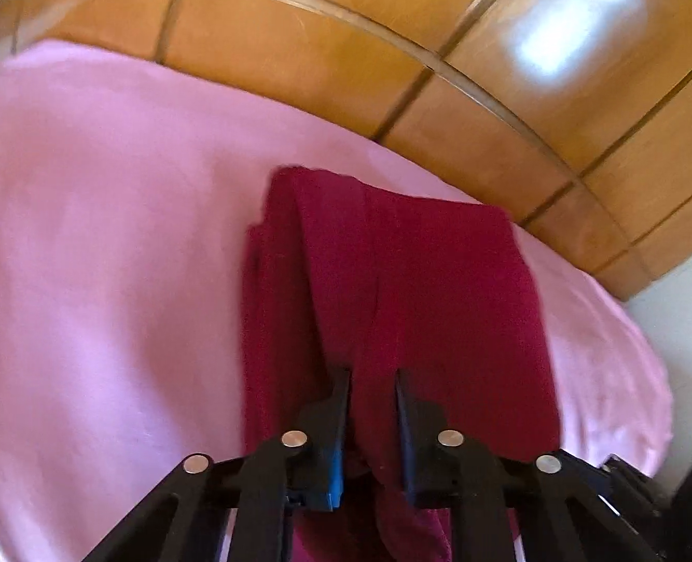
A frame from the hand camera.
Prompt: How far into the scene is the wooden panelled wall at (320,52), counting from the camera (centimeters)? Number only.
Response: 36.9

Prompt: Estimate depth: the surface at (442,95). Use centimeters. Number only.
Response: 42.2

Prompt: Which is at a greater distance from the camera, the surface at (624,351) or the pink bedspread at (102,275)?
Response: surface at (624,351)

